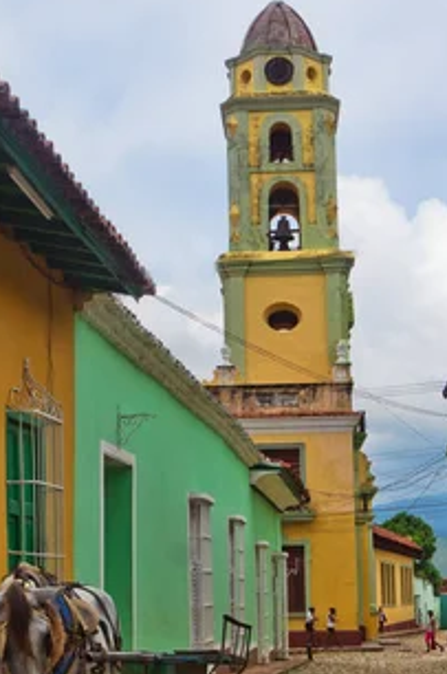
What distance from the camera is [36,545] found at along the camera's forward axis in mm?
8558

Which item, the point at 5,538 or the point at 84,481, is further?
the point at 84,481

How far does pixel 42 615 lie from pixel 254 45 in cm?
2975

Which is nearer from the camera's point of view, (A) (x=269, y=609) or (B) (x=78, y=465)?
(B) (x=78, y=465)

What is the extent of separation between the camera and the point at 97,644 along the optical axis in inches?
189

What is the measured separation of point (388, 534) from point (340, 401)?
10.0 metres

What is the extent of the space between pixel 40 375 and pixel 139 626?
395 cm

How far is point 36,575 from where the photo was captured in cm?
457

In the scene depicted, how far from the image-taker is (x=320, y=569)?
30886 mm

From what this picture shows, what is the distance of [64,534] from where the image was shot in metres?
9.01

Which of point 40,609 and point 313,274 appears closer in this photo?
point 40,609

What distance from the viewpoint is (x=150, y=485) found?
41.4 feet

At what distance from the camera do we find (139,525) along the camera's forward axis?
11935mm

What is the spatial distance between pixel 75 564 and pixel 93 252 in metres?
2.43

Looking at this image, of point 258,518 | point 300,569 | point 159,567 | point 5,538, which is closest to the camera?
point 5,538

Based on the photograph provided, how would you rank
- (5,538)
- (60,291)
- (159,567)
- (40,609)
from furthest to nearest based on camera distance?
(159,567), (60,291), (5,538), (40,609)

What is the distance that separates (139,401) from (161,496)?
1.58 meters

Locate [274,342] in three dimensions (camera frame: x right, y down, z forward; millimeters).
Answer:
(1289, 147, 31523)

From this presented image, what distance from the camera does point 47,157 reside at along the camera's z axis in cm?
714

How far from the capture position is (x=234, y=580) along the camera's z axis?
18.9m

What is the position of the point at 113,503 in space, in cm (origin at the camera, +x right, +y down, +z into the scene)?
(-104, 157, 1160)

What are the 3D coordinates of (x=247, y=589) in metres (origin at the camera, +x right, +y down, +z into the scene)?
(0.40, 4.20, 20.42)

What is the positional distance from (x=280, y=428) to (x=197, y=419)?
1540 centimetres
